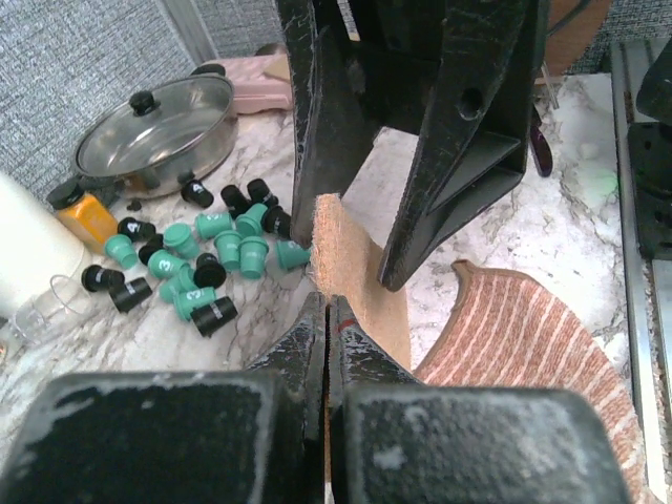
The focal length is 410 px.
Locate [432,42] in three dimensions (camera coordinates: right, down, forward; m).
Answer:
(0.037, -0.081, 0.157)

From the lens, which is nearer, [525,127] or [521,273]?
[525,127]

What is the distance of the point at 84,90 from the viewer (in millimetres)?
682

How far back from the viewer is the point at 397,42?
167 millimetres

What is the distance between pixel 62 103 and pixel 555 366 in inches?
30.31

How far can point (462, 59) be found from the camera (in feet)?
0.407

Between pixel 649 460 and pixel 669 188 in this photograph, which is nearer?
pixel 649 460

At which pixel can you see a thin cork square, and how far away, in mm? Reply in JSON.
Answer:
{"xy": [352, 273], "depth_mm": 174}

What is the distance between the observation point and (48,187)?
64.9 centimetres

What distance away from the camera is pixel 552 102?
1.808 feet

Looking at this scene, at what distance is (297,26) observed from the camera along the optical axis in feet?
0.522

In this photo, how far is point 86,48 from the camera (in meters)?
0.677

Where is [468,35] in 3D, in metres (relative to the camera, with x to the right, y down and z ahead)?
(0.039, -0.064, 0.120)

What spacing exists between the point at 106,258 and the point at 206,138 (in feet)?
0.723

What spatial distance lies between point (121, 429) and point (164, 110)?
0.819 m

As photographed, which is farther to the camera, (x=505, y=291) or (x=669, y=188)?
(x=669, y=188)

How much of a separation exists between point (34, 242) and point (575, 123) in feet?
2.246

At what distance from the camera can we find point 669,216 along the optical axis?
38.3 centimetres
